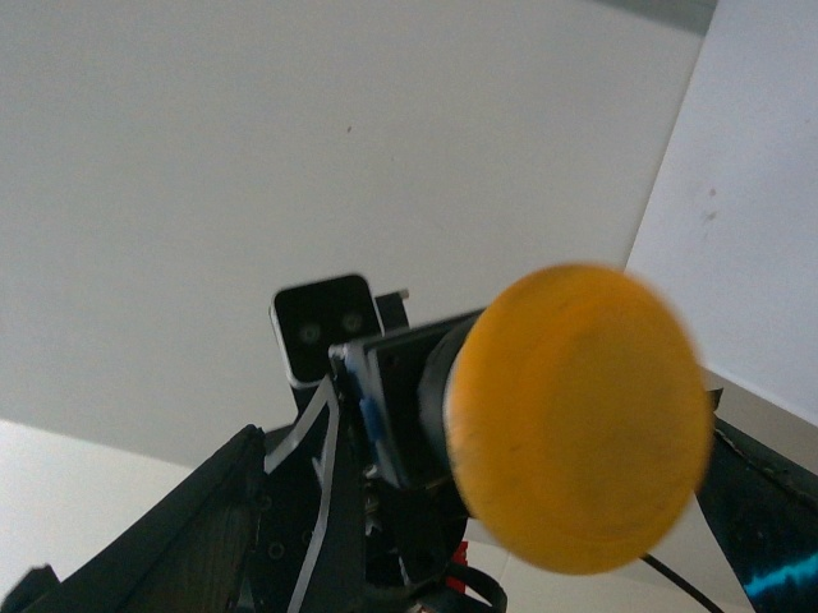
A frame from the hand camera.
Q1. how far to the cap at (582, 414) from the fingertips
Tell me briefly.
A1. From the fingertips, the distance to the cap at (582, 414) comes to 4.0 centimeters.

